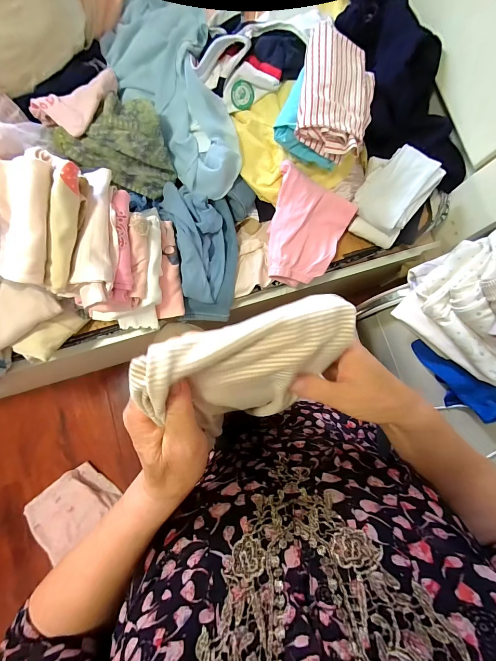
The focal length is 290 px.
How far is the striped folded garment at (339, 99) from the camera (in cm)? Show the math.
Endpoints: (345, 35), (327, 159)
Actual size ~ 23.4 cm
Apparent size = sqrt((345 - 327)**2 + (159 - 35)**2) = 125 px
Depth = focal length * actual size / apparent size = 290 * 23.4 / 125 = 54.3 cm
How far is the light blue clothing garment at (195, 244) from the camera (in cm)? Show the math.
Endpoints: (183, 186), (217, 321)
Actual size ~ 30.5 cm
Apparent size = sqrt((217 - 183)**2 + (321 - 186)**2) = 139 px
Depth = focal length * actual size / apparent size = 290 * 30.5 / 139 = 63.6 cm
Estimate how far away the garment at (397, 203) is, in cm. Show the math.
Endpoints: (417, 150), (366, 240)
Actual size ~ 23.3 cm
Apparent size = sqrt((417 - 366)**2 + (240 - 150)**2) = 103 px
Depth = focal length * actual size / apparent size = 290 * 23.3 / 103 = 65.6 cm
